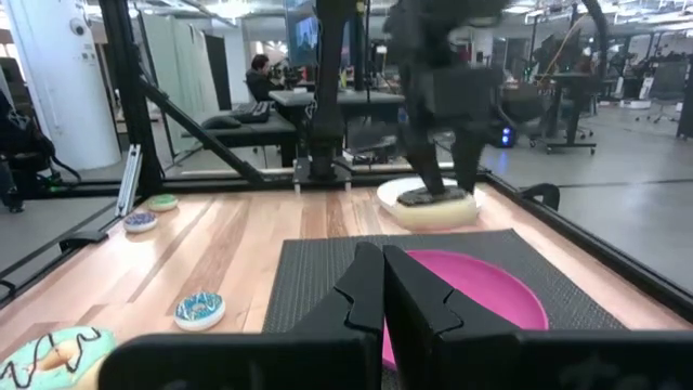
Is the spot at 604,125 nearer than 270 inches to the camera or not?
yep
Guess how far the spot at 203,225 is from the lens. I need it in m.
0.586 metres, roughly.
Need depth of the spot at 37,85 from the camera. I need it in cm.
It's about 261.1 centimetres away.
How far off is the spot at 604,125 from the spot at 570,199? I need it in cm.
About 232.0 centimetres.
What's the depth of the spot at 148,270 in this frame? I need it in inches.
17.9 inches, roughly.
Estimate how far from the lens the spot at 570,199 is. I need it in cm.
Around 272.5 centimetres.
